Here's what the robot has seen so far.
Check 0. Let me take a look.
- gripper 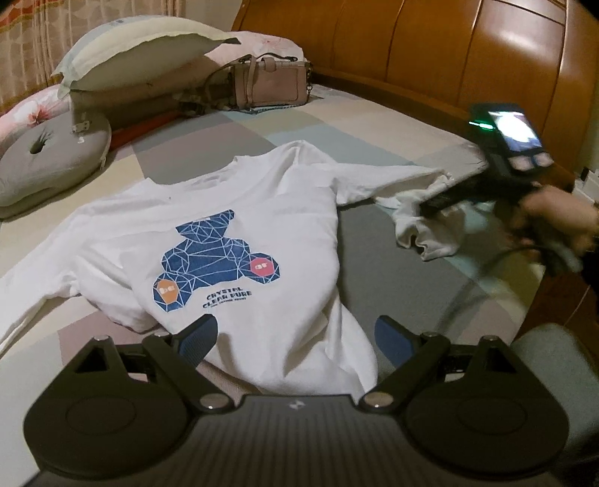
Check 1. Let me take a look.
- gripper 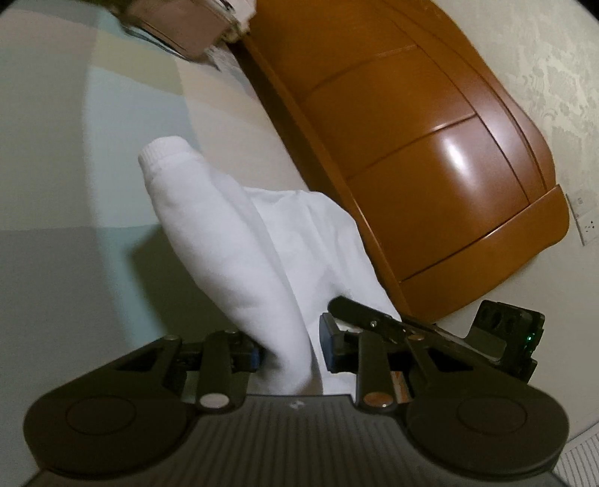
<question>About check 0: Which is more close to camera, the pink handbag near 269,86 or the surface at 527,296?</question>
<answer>the surface at 527,296</answer>
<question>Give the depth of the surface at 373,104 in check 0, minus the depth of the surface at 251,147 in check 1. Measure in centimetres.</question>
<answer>27.6 cm</answer>
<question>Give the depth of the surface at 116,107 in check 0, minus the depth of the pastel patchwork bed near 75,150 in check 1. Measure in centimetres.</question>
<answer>36.3 cm</answer>
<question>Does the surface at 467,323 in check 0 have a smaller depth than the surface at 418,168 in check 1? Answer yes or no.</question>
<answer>yes</answer>
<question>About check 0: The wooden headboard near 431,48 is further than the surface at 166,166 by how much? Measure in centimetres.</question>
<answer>14.4 cm</answer>
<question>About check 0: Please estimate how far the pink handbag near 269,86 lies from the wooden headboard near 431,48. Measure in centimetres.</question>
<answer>49.1 cm</answer>
